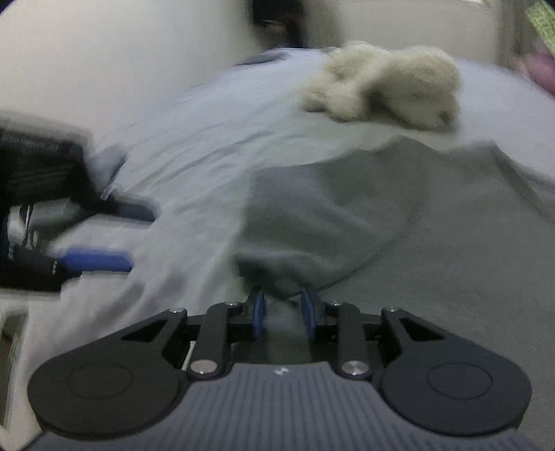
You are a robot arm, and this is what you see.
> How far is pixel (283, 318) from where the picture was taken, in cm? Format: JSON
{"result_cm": 14.9}
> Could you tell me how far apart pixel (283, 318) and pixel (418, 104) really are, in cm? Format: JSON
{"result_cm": 32.0}
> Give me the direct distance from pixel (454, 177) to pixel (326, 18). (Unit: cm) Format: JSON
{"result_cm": 220.8}
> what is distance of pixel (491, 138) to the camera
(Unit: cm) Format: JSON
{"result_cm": 26.0}
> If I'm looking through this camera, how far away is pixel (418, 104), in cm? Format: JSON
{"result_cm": 28.2}
